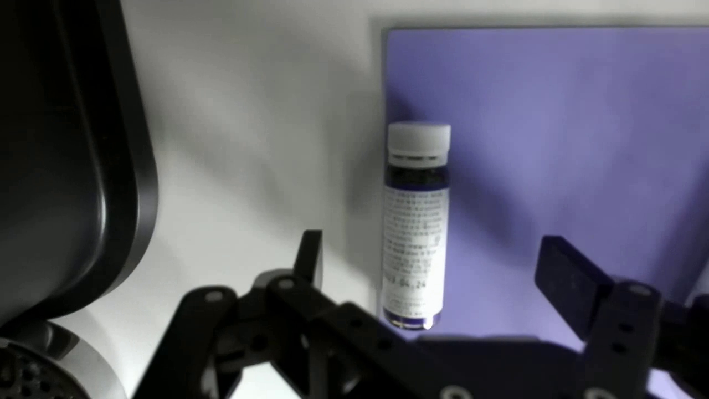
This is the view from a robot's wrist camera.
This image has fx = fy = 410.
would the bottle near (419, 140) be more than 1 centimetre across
Yes

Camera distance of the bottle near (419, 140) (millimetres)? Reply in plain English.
Measured from the camera, the bottle near (419, 140) is 134 millimetres away.

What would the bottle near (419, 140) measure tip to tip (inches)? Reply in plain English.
The span of the bottle near (419, 140) along its longest direction is 2.9 inches.

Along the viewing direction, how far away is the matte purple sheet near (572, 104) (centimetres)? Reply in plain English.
The estimated depth of the matte purple sheet near (572, 104) from the camera is 15.0 centimetres.

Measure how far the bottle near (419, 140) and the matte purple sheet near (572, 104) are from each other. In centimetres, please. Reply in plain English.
The bottle near (419, 140) and the matte purple sheet near (572, 104) are 6.3 centimetres apart.

